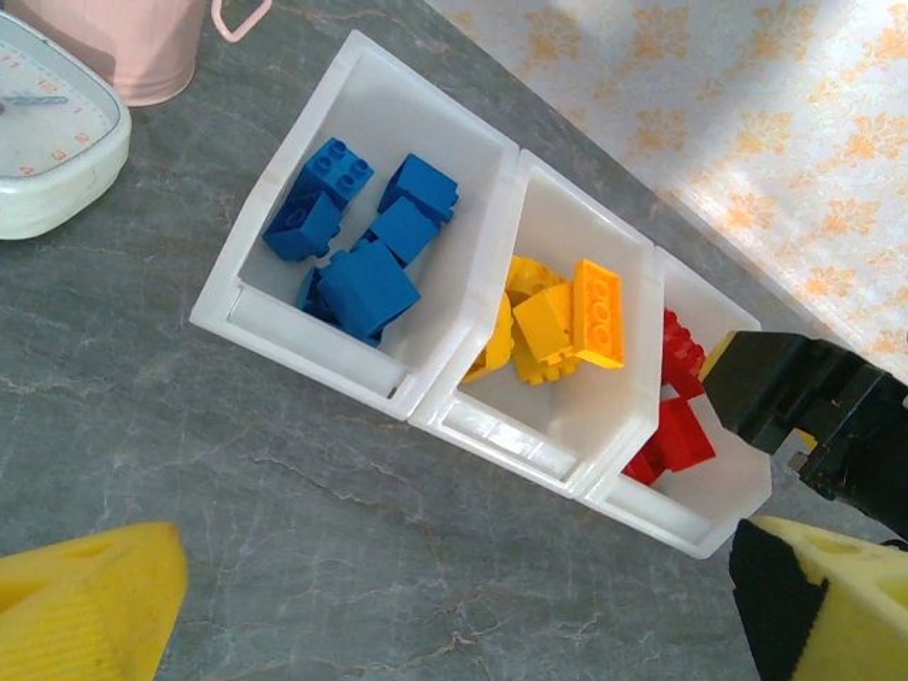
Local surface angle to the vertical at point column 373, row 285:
89°
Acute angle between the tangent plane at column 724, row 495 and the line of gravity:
1°
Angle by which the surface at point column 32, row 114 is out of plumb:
82°
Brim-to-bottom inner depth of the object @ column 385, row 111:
7.6 cm
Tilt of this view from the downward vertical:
39°
